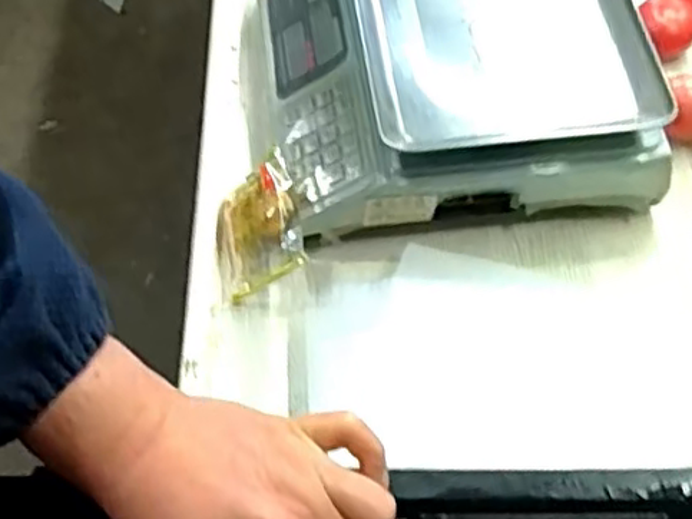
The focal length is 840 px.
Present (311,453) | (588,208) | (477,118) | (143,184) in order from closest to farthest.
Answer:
(311,453)
(477,118)
(588,208)
(143,184)

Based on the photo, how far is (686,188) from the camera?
32.23 inches

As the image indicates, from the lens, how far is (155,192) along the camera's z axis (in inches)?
70.66

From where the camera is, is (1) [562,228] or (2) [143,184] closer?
(1) [562,228]

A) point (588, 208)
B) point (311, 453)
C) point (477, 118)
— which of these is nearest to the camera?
point (311, 453)

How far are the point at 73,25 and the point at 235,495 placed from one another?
6.175ft

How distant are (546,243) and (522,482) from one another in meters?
0.415

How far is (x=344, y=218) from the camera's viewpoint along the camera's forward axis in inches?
28.47

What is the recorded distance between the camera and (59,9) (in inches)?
80.79

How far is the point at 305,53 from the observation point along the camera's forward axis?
814 millimetres

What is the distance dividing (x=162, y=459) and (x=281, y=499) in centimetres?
5.4

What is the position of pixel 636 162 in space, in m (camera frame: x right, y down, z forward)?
(0.243, -0.081, 0.719)

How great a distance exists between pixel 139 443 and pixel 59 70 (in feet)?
5.510

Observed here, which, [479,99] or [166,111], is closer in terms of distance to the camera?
[479,99]

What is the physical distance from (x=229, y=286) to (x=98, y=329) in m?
0.381

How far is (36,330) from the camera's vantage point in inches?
12.89

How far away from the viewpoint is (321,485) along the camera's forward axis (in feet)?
1.213

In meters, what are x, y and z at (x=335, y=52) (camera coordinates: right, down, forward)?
(-0.010, -0.194, 0.793)

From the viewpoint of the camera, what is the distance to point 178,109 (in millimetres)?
1821

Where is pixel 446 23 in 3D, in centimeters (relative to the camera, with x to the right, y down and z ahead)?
(8.8, -20.7, 74.6)

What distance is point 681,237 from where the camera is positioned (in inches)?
31.01

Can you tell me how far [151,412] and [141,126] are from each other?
5.131ft
